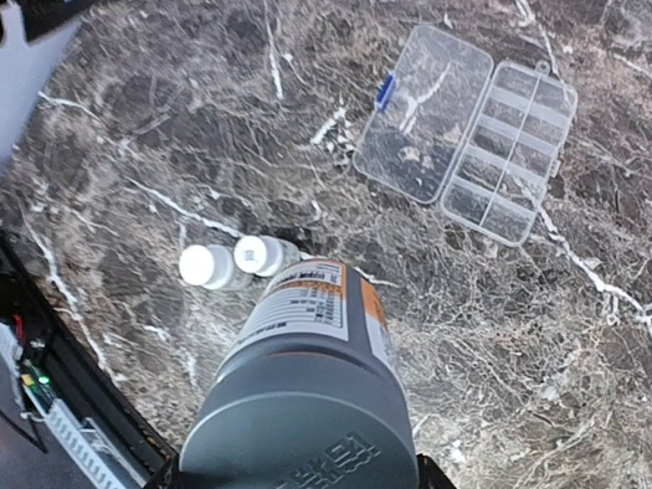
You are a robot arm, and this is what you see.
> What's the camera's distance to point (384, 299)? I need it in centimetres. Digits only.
30.6
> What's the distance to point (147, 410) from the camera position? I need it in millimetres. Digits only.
360
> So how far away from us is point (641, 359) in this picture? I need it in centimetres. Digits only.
24.1
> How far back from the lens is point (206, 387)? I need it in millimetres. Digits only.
343
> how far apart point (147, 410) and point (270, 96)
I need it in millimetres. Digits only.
313
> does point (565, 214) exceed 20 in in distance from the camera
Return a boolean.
false
